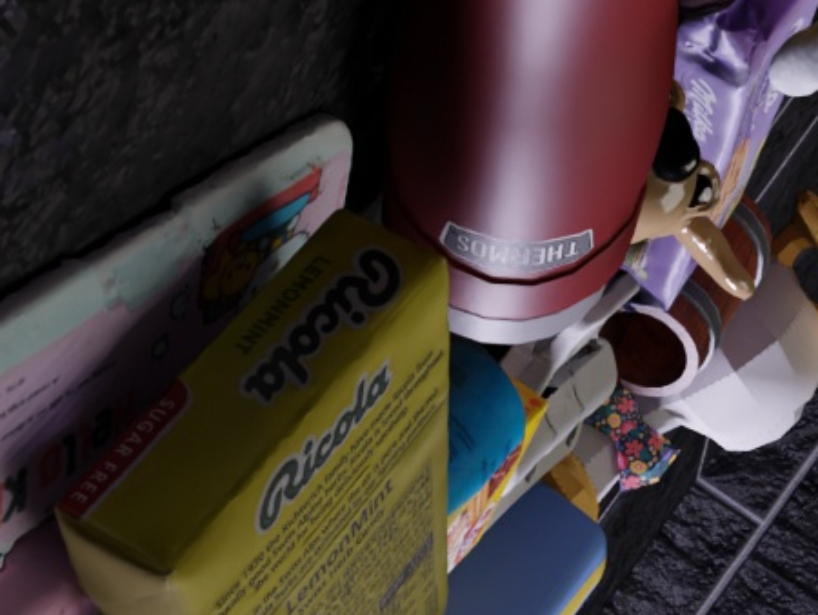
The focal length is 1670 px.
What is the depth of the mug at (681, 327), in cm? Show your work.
Opposite edges: (757, 209), (619, 387)
True size ≈ 12.9 cm
Apparent size = √((757 - 619)² + (387 - 209)²) = 225 px
Depth = focal length × true size / apparent size = 1670 × 12.9 / 225 = 95.7 cm
